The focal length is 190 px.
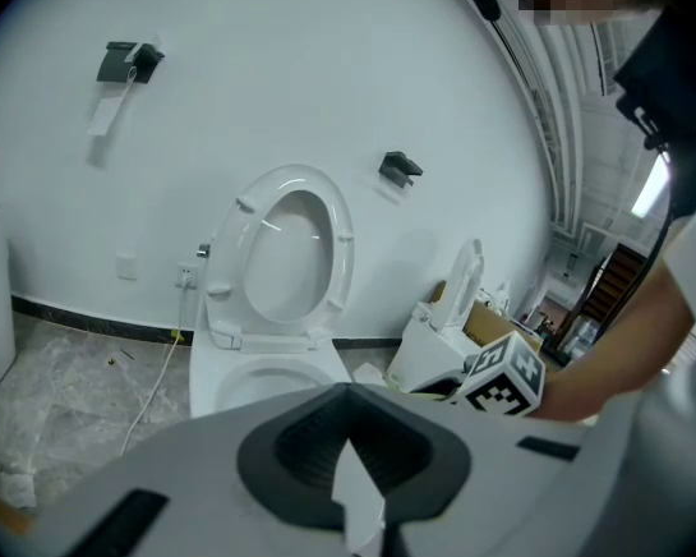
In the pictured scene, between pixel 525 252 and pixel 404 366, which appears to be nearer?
pixel 404 366

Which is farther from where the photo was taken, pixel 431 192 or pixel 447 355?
pixel 431 192

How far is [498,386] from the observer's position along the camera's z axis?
0.147m

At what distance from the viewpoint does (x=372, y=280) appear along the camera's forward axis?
109.9cm

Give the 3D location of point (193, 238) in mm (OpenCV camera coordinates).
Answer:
(-571, -156, 601)

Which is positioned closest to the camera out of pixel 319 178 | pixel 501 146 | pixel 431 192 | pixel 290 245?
pixel 319 178

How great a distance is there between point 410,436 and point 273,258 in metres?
0.478

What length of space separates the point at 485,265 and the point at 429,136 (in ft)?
4.857

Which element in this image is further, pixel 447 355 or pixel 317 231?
pixel 447 355

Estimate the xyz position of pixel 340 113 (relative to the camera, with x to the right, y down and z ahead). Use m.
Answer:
(-0.033, -0.665, 0.646)

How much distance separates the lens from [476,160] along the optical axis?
108.5cm

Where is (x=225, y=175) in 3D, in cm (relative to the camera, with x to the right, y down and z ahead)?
(-42.8, -36.6, 57.3)

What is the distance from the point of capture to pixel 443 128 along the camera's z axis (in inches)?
34.24

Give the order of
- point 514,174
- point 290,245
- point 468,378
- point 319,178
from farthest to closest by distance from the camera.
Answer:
point 514,174 → point 290,245 → point 319,178 → point 468,378

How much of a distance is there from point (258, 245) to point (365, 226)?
1.975 feet

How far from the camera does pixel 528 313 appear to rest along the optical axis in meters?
3.840

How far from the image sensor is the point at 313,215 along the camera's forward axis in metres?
0.485

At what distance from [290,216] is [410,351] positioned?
3.172 feet

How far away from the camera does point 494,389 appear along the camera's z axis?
0.490 ft

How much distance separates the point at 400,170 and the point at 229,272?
0.839 metres

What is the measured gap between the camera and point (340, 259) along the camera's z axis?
19.96 inches

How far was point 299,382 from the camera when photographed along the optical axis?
502 mm

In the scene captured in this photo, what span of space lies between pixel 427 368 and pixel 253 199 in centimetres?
108.3
